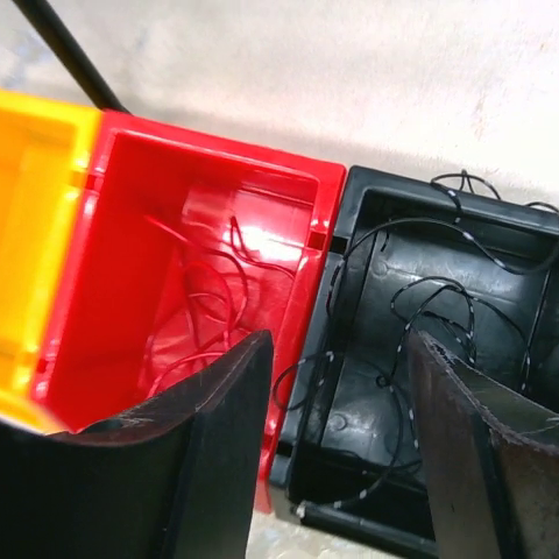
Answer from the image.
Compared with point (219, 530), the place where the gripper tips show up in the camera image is higher.
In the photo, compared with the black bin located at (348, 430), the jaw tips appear higher.
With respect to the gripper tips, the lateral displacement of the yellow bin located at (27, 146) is 8.1in to the left.
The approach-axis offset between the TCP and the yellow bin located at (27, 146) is 7.0in.
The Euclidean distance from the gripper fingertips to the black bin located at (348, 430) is 5.3in.
